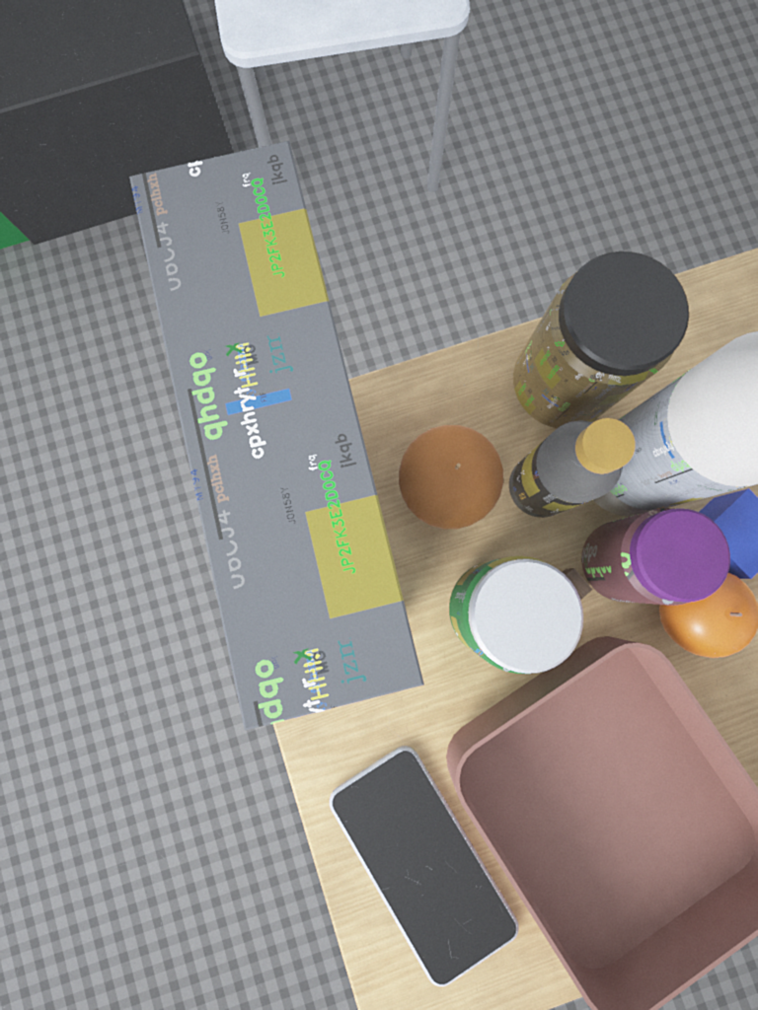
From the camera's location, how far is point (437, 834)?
44.5cm

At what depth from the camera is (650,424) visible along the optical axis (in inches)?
14.25

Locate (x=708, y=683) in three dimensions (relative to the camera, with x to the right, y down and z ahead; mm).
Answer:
(257, 139, 467)

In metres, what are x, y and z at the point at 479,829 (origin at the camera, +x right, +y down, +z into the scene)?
(0.067, 0.217, 0.401)

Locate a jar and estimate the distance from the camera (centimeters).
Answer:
(517, 613), 37.2 centimeters

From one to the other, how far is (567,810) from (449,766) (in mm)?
99

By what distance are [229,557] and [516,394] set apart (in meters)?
0.354

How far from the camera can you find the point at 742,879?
43.7 cm

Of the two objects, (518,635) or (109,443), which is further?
(109,443)

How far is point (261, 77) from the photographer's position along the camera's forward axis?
1.528 metres

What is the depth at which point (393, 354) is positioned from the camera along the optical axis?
144.0cm

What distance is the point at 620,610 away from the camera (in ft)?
1.556

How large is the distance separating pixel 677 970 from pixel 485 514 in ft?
1.084

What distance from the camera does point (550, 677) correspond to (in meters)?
0.445

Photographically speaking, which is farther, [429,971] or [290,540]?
[429,971]

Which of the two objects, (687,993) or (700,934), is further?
(687,993)

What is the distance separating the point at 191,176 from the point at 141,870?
147.6 cm

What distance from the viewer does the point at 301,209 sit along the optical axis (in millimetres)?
209
